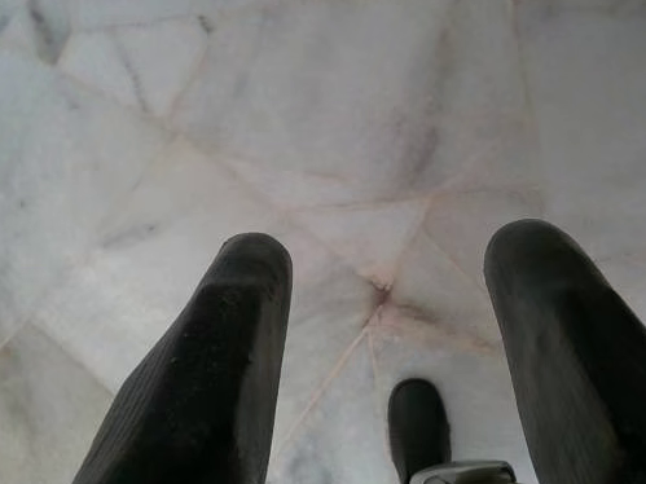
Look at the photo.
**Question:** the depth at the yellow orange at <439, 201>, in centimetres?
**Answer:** I'd need a view that shows the yellow orange, and this one doesn't.

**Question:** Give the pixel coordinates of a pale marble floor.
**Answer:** <262, 89>

